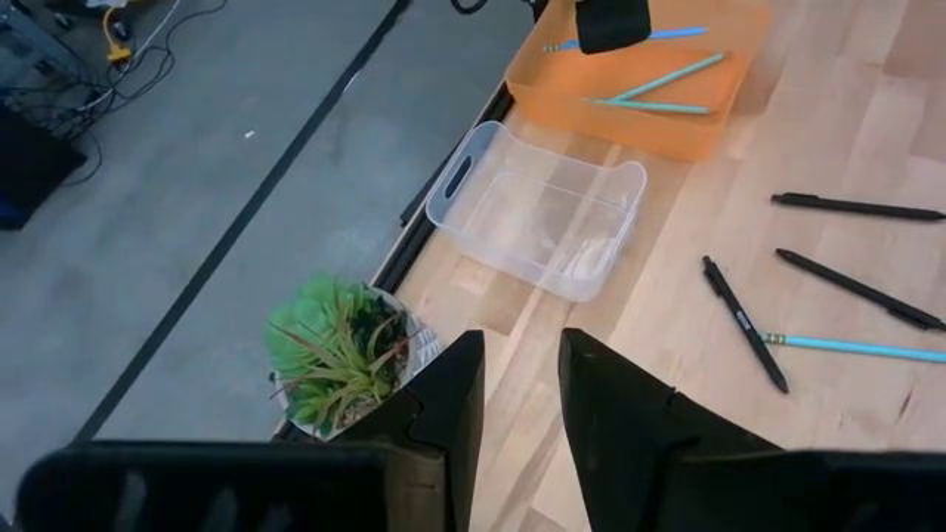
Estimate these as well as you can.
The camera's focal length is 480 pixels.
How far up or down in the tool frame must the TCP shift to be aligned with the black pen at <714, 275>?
11.1 centimeters down
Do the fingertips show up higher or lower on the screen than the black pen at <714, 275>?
Lower
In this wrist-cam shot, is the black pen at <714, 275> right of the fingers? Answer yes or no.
Yes
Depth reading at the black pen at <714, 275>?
About 47.4 centimeters
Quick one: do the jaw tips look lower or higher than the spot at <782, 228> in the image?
Lower
